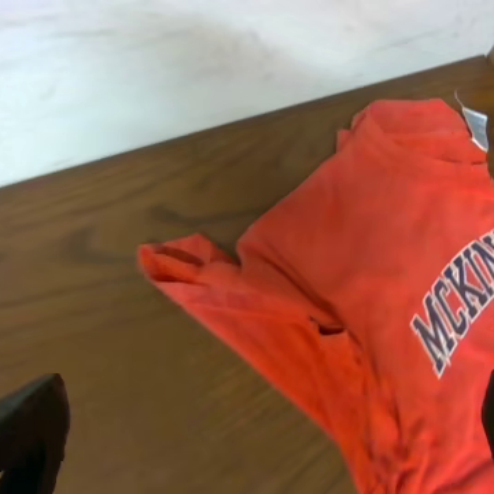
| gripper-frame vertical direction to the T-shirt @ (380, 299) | down |
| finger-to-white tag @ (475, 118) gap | 425 millimeters |
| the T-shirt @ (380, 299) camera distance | 350 millimeters |
